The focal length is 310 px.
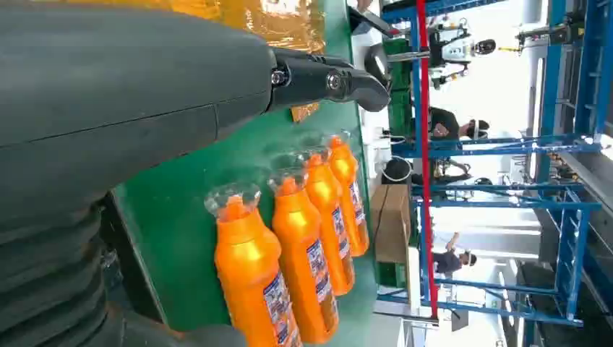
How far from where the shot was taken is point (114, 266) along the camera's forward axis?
28.5 centimetres

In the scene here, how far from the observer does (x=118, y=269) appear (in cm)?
28.9

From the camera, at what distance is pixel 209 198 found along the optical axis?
0.353 metres
